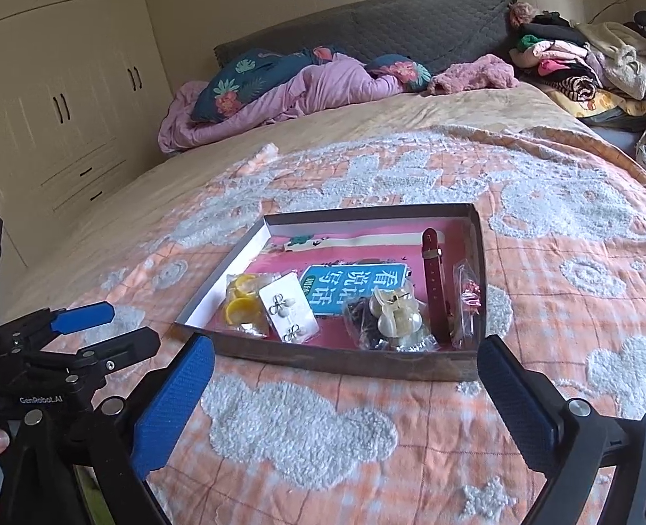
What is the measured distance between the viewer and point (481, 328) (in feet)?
0.722

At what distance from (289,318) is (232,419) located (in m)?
0.108

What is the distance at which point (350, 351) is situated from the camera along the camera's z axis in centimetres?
24.4

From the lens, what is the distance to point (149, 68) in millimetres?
2253

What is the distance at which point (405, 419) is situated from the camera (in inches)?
8.79

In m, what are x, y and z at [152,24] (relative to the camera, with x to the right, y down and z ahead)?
(-1.655, -2.175, 2.134)

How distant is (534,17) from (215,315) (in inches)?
83.22

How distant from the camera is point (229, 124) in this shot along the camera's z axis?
60.16 inches

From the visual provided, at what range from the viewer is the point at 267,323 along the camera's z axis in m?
0.313

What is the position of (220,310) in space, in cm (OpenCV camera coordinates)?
(-12.6, 5.9, 38.6)

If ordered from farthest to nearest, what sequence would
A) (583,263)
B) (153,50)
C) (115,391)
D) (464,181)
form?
(153,50), (464,181), (115,391), (583,263)

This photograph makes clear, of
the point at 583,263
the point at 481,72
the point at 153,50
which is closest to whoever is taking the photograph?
the point at 583,263

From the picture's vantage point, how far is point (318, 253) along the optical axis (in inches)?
16.98

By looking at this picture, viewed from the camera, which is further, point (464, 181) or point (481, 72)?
point (481, 72)

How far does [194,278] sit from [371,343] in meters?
0.321

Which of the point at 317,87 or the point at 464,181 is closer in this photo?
the point at 464,181

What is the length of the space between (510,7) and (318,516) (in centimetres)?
227.6

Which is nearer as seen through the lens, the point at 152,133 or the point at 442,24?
the point at 442,24

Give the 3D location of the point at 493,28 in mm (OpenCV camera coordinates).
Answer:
(997, -1392, 1378)

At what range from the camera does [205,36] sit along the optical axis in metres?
2.131

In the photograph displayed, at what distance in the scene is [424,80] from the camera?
1339 mm

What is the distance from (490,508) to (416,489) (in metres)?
0.054

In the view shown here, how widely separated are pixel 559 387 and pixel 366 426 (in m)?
0.155
